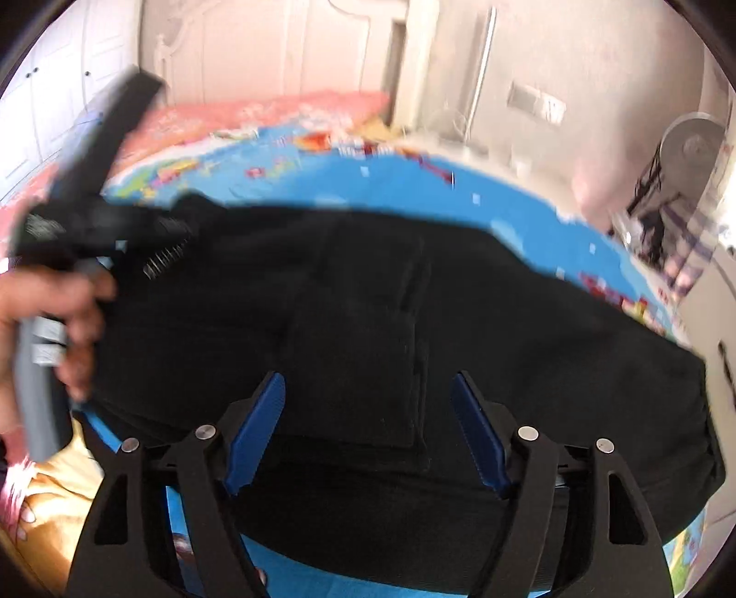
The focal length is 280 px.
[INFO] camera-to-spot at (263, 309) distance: 15 cm
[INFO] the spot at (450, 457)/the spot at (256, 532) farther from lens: the spot at (450, 457)
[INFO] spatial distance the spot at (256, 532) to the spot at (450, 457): 10 cm
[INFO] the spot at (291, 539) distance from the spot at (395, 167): 43 cm
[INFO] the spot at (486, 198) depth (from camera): 36 cm
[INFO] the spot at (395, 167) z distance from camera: 38 cm
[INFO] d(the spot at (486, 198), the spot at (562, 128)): 58 cm
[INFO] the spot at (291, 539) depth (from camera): 9 cm
